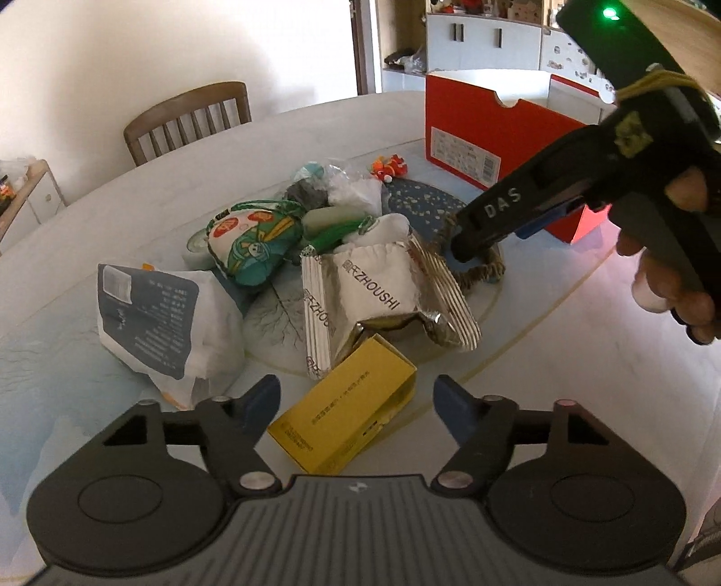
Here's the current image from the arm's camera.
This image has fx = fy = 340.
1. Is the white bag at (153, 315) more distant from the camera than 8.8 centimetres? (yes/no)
Yes
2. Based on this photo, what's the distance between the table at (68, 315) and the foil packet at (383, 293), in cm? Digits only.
31
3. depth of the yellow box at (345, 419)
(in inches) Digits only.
6
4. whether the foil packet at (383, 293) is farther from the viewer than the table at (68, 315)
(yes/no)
No
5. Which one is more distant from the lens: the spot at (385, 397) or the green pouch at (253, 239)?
green pouch at (253, 239)
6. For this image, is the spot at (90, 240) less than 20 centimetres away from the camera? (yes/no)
No
